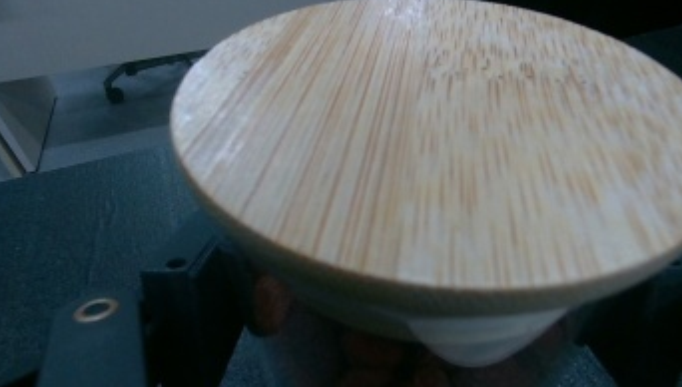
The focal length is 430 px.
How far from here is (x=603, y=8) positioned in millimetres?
1059

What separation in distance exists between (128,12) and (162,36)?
124 millimetres

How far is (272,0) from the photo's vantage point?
158.0 centimetres

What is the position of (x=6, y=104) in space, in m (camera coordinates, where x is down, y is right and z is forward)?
(-0.310, -1.158, 1.558)

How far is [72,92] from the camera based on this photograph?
1.98 m

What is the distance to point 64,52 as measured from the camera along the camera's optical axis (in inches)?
57.87

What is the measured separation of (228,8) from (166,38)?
0.24m

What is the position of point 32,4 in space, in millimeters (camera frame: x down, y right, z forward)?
(-580, -943, 1361)

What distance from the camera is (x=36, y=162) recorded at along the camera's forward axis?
166.1 cm

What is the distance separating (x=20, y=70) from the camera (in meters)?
1.46

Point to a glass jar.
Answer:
(383,368)

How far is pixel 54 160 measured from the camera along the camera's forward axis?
164.4cm

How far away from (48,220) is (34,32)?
1.43m

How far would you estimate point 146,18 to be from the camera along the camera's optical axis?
4.872 feet
